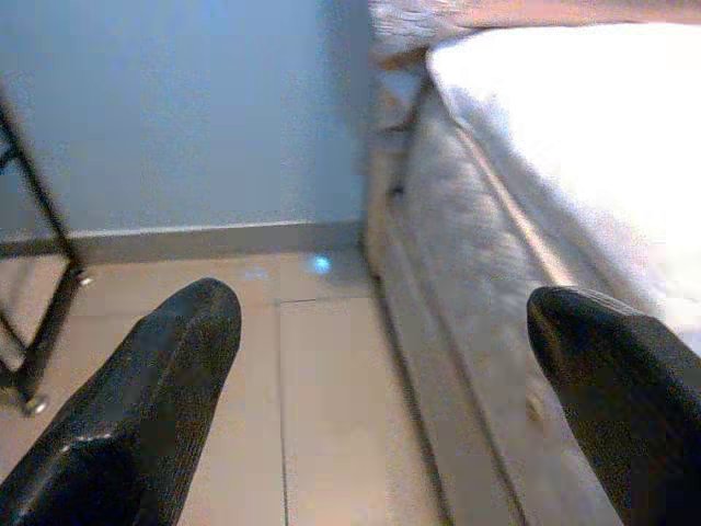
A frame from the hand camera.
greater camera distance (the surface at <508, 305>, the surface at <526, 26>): the surface at <526, 26>
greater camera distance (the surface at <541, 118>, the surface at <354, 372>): the surface at <354, 372>
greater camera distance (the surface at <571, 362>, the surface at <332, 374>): the surface at <332, 374>
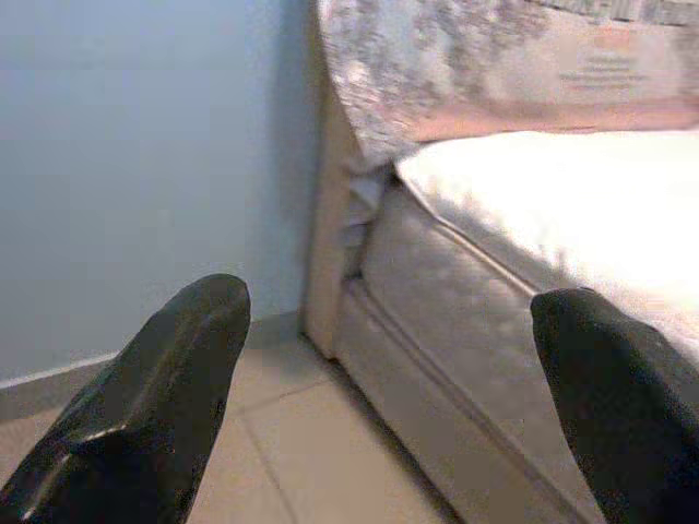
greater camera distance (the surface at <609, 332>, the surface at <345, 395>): the surface at <345, 395>
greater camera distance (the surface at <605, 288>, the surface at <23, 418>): the surface at <23, 418>
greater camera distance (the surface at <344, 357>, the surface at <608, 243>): the surface at <344, 357>
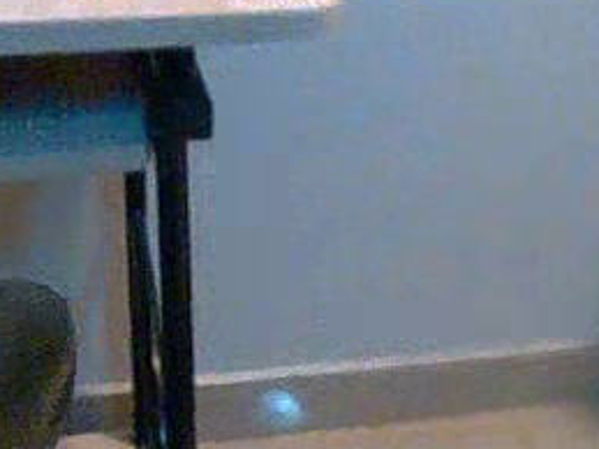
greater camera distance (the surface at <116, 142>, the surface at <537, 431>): the surface at <537, 431>
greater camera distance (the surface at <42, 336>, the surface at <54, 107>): the surface at <54, 107>
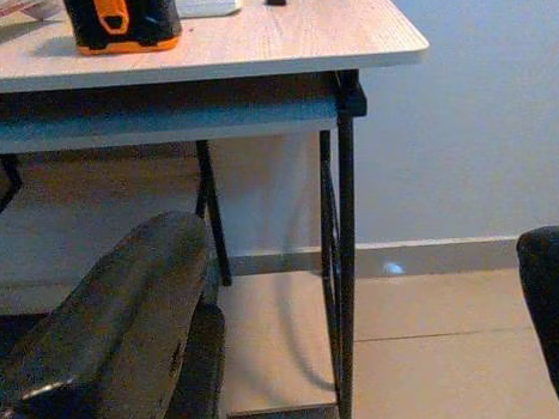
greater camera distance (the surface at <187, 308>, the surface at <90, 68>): the surface at <90, 68>
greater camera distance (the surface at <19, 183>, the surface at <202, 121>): the surface at <19, 183>
